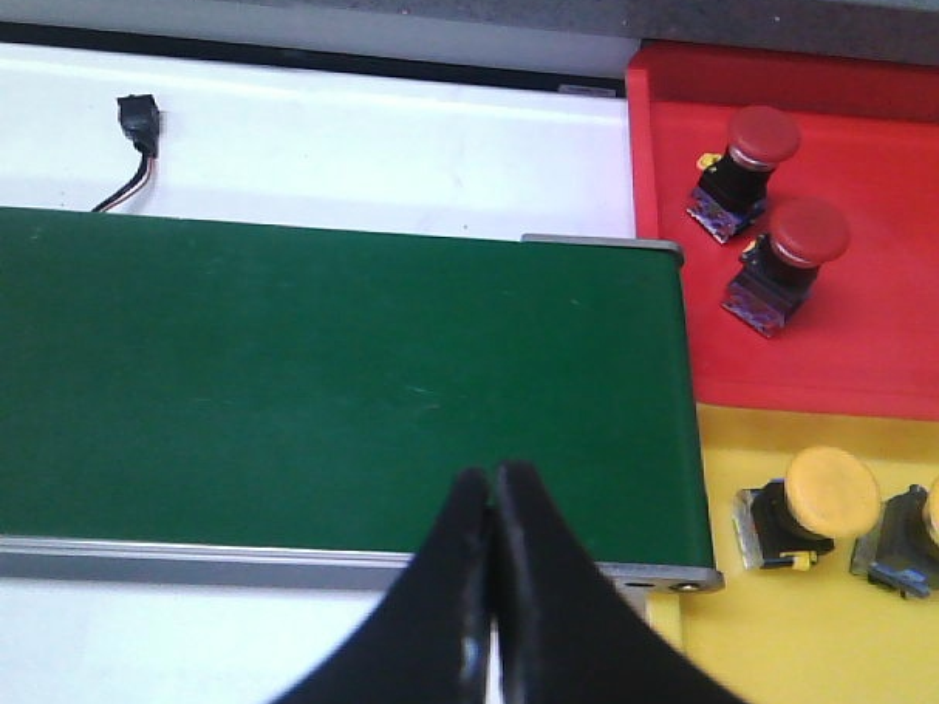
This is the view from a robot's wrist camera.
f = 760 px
Do the jaws appear to the left of the yellow button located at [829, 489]? -> yes
Measured directly from the gripper's fingertips, is the yellow tray located at [812, 638] at most 0.6 m away? -> yes
Does the red tray located at [888, 339] need moving right or left to be centred horizontally in the frame? -> left
Which way does the red tray located at [888, 339] have to go in the picture to reach the yellow button? Up or down? -> down
